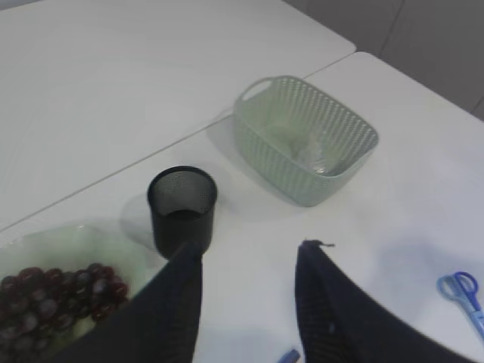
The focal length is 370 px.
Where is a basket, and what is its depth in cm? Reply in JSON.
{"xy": [303, 193], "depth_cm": 54.2}
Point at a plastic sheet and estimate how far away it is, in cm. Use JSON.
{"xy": [314, 155], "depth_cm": 61.8}
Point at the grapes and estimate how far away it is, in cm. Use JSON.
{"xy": [53, 295], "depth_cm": 37.5}
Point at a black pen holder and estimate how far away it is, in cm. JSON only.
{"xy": [182, 207], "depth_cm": 52.8}
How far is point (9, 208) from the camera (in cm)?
52.3
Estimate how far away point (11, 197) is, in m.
0.534
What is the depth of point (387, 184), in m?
0.624
